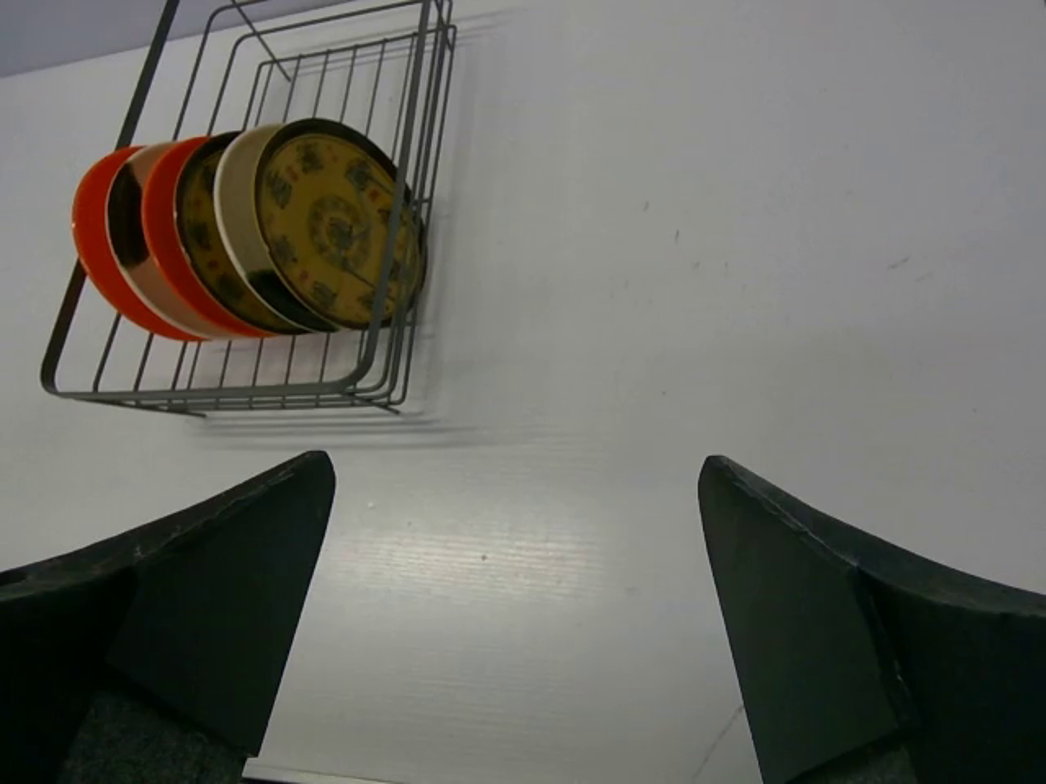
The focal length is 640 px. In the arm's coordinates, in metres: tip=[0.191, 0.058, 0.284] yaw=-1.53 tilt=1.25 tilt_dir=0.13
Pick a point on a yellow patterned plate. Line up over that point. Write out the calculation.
Yellow patterned plate: at (324, 183)
Where the gripper would land: (651, 573)
Error right in the image ≈ -0.199 m
Error up in the image ≈ 0.258 m
Image right, in the arm's axes = (cos(yaw), sin(yaw)) = (cos(-1.53), sin(-1.53)) = (0.041, -0.999)
Image up, in the arm's axes = (-sin(yaw), cos(yaw)) = (0.999, 0.041)
Move = error right × image right + error up × image up = -0.199 × (0.041, -0.999) + 0.258 × (0.999, 0.041) = (0.250, 0.209) m
Target = tip + move = (0.191, 0.058) + (0.250, 0.209) = (0.441, 0.267) m
Length of the move = √(0.250² + 0.209²) = 0.326 m
Lined up before moving (within 0.02 m)? 0.326 ≥ 0.02, so no
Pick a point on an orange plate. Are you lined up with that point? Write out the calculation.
Orange plate: at (92, 195)
Where the gripper would land: (651, 573)
Error right in the image ≈ -0.343 m
Error up in the image ≈ 0.242 m
Image right, in the arm's axes = (cos(yaw), sin(yaw)) = (cos(-1.53), sin(-1.53)) = (0.041, -0.999)
Image up, in the arm's axes = (-sin(yaw), cos(yaw)) = (0.999, 0.041)
Move = error right × image right + error up × image up = -0.343 × (0.041, -0.999) + 0.242 × (0.999, 0.041) = (0.228, 0.353) m
Target = tip + move = (0.191, 0.058) + (0.228, 0.353) = (0.419, 0.411) m
Length of the move = √(0.228² + 0.353²) = 0.420 m
Lined up (within 0.02 m)? 0.420 ≥ 0.02, so no
